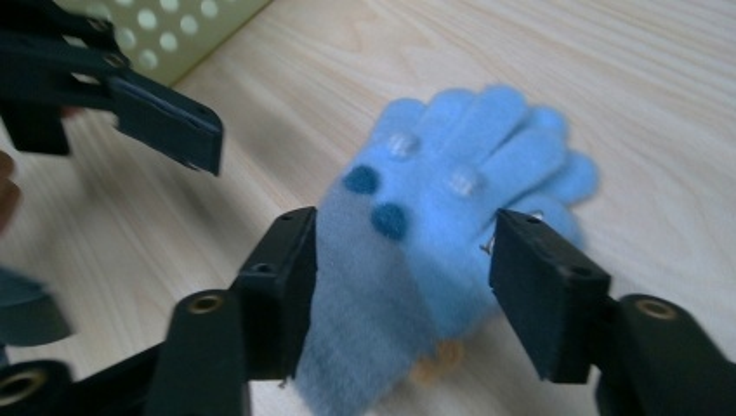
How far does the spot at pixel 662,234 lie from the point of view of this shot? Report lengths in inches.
5.2 inches from the camera.
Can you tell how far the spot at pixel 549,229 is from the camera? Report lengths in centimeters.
Roughly 8.7 centimeters from the viewpoint.
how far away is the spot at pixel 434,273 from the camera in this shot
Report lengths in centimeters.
About 13.4 centimeters from the camera.
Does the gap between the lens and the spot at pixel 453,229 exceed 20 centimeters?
No
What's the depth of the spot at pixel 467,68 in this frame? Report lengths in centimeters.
The spot at pixel 467,68 sits about 17.9 centimeters away.
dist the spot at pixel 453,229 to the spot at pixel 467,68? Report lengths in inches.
Best guess: 3.4 inches.
